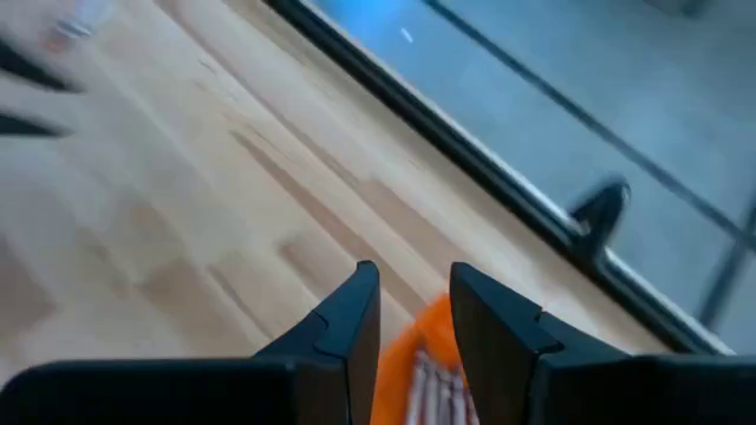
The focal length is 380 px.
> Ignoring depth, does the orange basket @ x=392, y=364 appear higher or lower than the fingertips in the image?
lower
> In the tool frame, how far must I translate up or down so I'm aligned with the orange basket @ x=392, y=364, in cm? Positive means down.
14.2
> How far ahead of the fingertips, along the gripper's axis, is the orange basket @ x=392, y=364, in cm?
12.1
